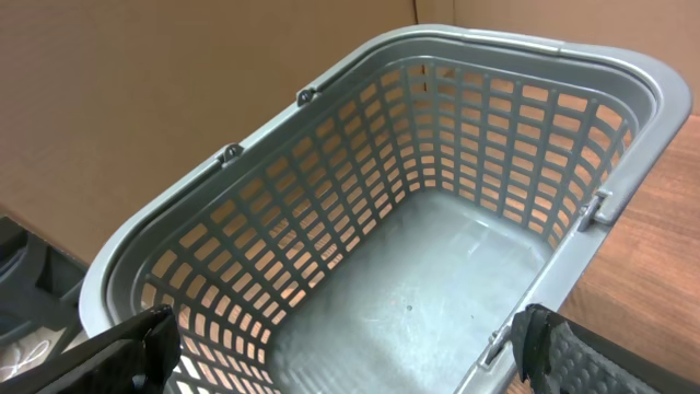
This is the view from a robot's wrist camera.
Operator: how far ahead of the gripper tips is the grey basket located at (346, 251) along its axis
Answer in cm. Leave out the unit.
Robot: 36
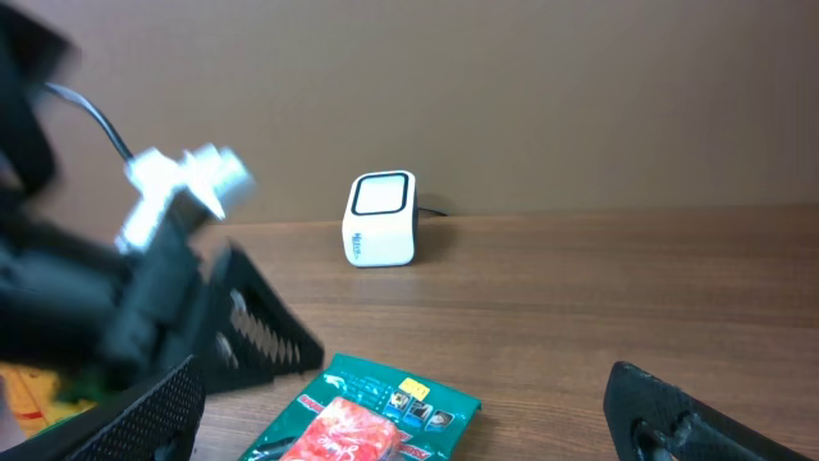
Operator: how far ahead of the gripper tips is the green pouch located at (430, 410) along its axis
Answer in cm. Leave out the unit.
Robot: 14
